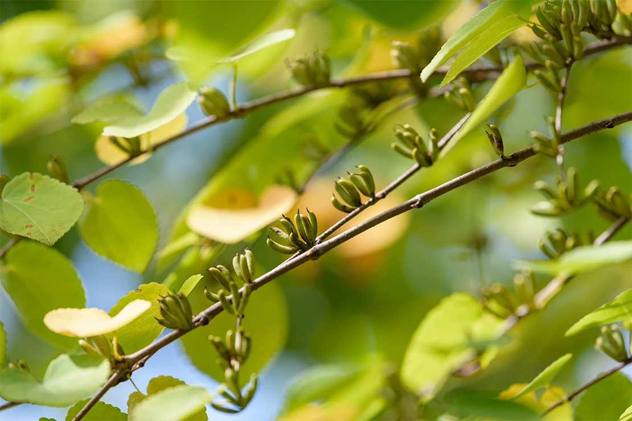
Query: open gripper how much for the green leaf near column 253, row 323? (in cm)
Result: 5cm
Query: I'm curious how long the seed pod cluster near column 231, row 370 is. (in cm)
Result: 4cm
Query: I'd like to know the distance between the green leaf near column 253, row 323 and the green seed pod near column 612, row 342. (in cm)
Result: 17cm
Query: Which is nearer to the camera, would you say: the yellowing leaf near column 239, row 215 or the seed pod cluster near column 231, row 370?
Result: the seed pod cluster
